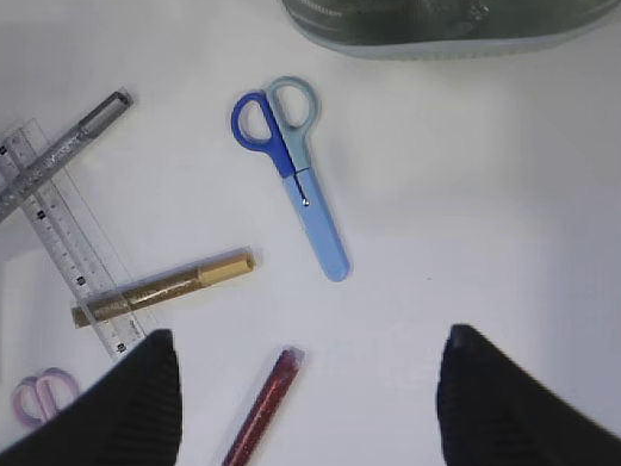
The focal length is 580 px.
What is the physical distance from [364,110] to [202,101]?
102mm

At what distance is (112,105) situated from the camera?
1.207ft

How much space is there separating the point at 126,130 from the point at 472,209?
0.22 metres

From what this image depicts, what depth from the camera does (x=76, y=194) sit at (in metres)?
0.39

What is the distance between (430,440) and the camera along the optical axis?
347 mm

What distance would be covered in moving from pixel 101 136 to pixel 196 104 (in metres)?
0.07

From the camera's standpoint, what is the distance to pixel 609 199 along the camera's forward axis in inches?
12.16

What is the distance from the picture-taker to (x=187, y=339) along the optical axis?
381mm

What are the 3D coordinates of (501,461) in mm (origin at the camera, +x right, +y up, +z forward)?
(28, -34, 89)

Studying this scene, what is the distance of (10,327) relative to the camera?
416 millimetres

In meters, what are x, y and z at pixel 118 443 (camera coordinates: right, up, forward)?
(-0.028, -0.030, 0.085)

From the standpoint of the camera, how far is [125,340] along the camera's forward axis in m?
0.39

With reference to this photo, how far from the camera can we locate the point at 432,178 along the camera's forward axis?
33.1cm

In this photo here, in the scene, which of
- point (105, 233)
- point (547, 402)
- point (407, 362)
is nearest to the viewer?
point (547, 402)

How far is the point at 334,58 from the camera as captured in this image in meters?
0.34

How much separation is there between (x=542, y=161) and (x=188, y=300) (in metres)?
0.23

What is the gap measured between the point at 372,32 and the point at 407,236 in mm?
116

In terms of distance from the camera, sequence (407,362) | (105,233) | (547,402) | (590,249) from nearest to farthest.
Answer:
(547,402) < (590,249) < (407,362) < (105,233)

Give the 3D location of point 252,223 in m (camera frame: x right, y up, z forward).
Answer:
(-0.036, 0.006, 0.362)

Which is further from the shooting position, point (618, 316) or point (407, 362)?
point (407, 362)

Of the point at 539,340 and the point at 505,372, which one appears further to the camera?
the point at 539,340

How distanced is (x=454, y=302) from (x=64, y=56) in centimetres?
29.2

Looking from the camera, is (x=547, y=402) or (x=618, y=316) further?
(x=618, y=316)
